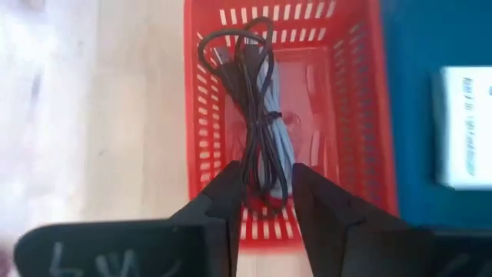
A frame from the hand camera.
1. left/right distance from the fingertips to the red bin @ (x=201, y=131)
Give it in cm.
left: 3.8
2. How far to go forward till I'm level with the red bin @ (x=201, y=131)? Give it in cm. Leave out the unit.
5.4
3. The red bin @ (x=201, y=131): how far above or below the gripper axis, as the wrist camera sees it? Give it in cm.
up: 0.4
